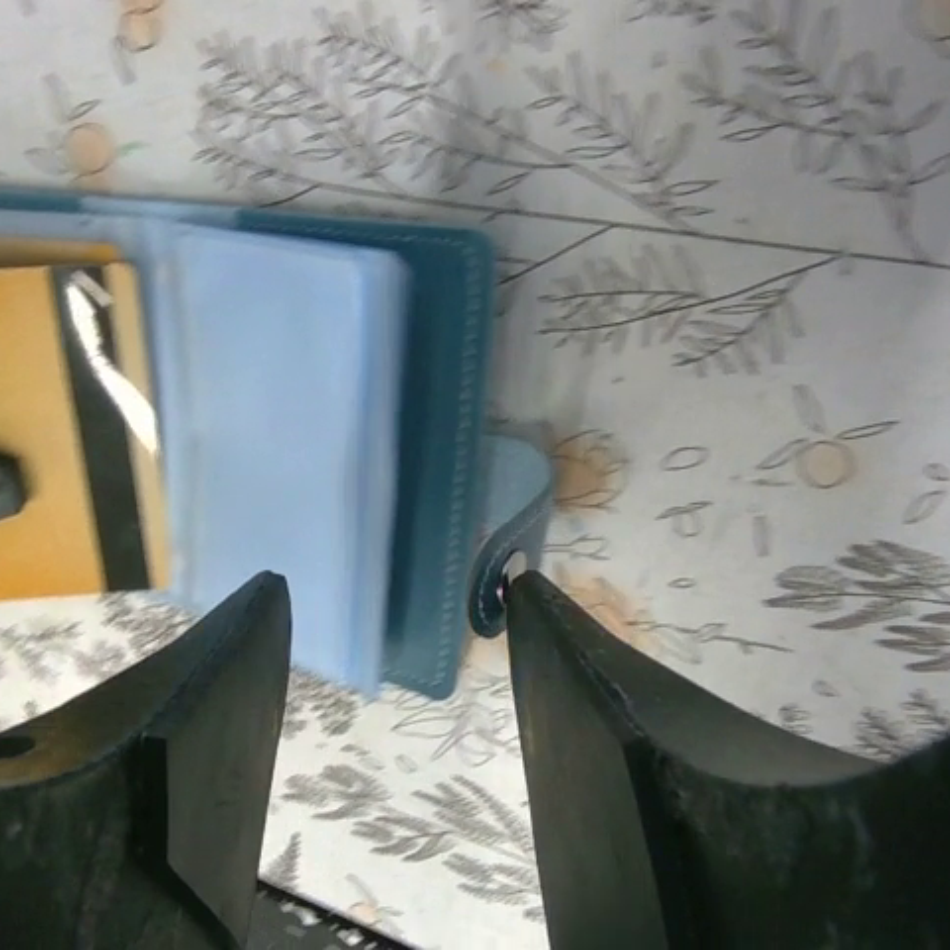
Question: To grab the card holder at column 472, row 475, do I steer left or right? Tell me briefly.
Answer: Looks like right.

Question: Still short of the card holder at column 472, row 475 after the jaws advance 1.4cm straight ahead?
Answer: Yes.

